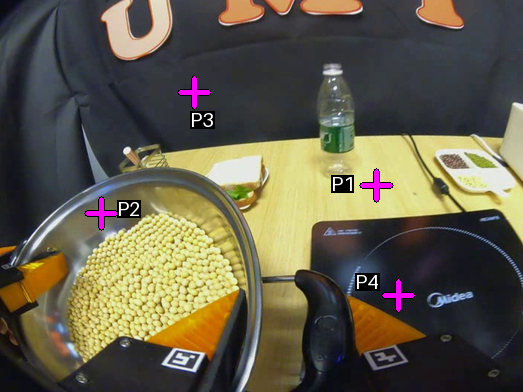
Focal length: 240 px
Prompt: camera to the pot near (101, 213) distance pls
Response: It's roughly 0.222 m from the lens.

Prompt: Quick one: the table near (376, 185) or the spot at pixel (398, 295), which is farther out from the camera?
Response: The table near (376, 185), by depth.

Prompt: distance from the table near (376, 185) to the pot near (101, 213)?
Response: Estimated: 0.398 m.

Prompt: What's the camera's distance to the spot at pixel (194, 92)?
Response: 0.594 m from the camera.

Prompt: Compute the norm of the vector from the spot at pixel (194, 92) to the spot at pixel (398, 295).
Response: Estimated: 0.683 m.

